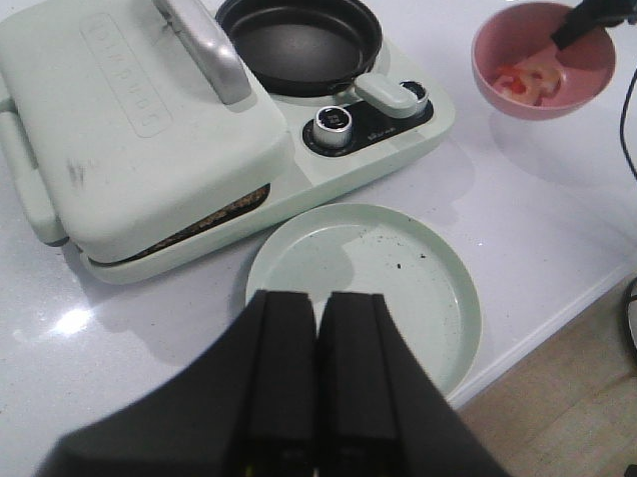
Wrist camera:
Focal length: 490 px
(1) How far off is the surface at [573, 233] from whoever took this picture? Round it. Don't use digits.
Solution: Forty-seven centimetres.
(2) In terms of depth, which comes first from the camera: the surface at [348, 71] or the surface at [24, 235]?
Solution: The surface at [24, 235].
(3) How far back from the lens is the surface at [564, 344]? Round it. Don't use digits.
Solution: One hundred twenty-six centimetres.
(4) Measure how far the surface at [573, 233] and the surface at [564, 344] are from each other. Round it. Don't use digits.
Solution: Ninety-two centimetres.
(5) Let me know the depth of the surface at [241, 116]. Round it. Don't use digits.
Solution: Thirty-four centimetres.
